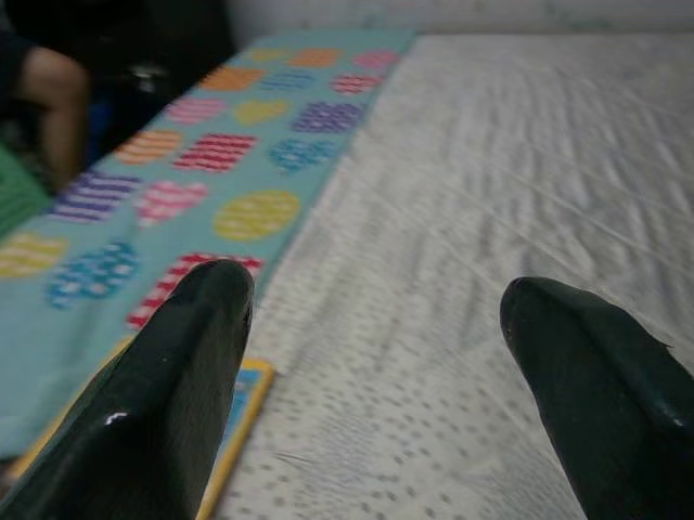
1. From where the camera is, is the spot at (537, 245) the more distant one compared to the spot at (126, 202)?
no
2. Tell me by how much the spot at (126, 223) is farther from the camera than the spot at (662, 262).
17.0 cm
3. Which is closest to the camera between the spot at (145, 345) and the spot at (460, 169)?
the spot at (145, 345)
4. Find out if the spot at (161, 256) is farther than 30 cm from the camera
yes
